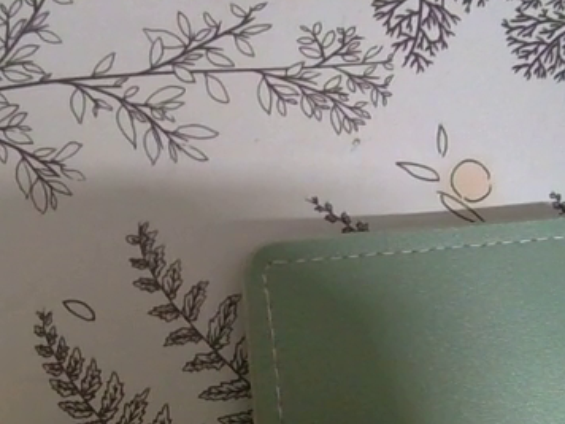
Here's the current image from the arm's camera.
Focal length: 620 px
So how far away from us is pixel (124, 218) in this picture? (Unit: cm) It's about 9.4cm away.
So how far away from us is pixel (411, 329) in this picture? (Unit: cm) It's about 10.4cm away.
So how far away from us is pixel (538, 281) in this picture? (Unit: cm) It's about 10.9cm away.
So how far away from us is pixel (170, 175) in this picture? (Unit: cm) It's about 9.6cm away.
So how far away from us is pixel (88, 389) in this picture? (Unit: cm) It's about 9.0cm away.
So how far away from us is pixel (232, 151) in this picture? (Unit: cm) It's about 9.9cm away.
